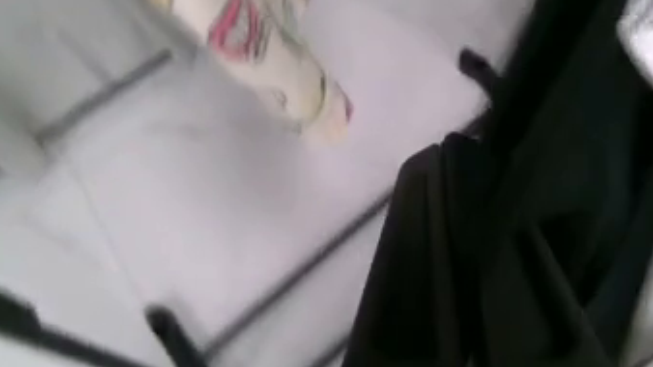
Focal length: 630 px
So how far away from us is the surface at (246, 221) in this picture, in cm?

~114.8 centimetres

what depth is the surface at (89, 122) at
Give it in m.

~1.354 metres

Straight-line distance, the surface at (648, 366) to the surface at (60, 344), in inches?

~24.1 inches

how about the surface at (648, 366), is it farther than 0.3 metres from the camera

yes

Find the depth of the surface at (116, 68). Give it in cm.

~133.9 centimetres

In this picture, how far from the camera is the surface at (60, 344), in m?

~0.658 metres

